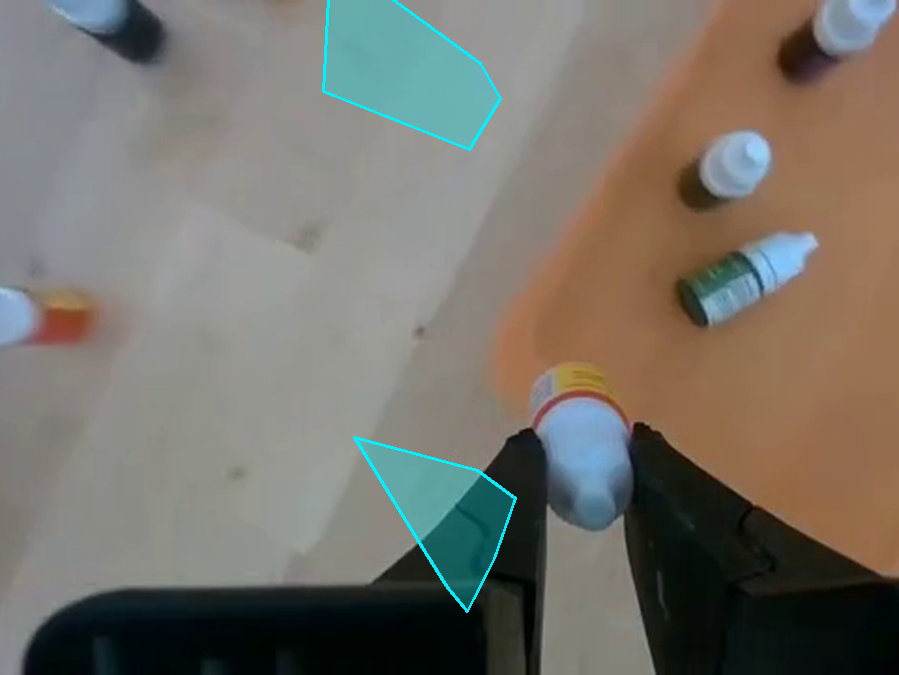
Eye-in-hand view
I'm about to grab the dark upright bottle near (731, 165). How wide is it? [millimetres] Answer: 20mm
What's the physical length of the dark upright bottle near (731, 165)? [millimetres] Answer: 34mm
